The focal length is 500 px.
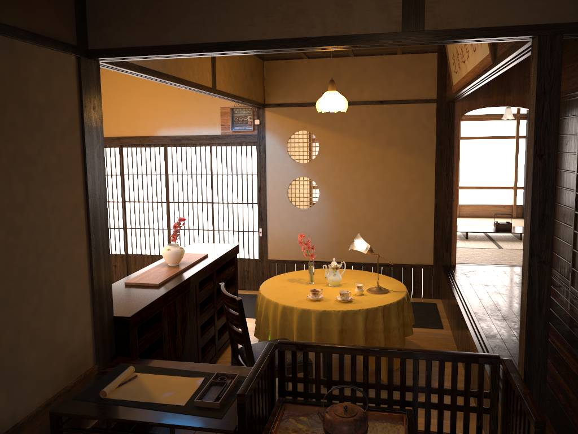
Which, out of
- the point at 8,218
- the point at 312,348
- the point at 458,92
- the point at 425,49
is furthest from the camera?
the point at 425,49

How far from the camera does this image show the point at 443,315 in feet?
18.9

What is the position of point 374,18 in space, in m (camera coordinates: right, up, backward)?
(0.41, 0.88, -2.39)

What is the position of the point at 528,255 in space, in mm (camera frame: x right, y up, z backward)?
(1138, -253, -2382)

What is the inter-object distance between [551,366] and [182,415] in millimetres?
2563

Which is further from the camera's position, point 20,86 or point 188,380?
point 188,380

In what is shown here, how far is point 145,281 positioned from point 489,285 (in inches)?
143

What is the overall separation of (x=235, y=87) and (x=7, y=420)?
3.84 metres

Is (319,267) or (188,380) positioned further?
(319,267)

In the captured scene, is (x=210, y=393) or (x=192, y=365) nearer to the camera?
(x=210, y=393)

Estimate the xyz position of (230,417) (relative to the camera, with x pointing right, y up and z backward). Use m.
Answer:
(-0.26, -0.95, -2.21)

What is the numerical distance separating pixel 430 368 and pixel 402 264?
394cm

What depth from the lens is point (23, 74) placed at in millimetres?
2244

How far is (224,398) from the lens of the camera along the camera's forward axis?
234 centimetres

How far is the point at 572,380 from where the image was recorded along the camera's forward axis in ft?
10.5

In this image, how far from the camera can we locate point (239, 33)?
2.53 m

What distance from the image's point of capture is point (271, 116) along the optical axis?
21.3ft

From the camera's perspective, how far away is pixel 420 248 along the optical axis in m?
6.30

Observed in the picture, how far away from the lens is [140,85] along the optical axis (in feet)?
22.3

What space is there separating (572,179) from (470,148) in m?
9.13

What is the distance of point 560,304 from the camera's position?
4712mm

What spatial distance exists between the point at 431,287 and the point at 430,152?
170cm

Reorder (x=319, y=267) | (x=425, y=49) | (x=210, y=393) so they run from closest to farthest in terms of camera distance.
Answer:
1. (x=210, y=393)
2. (x=425, y=49)
3. (x=319, y=267)
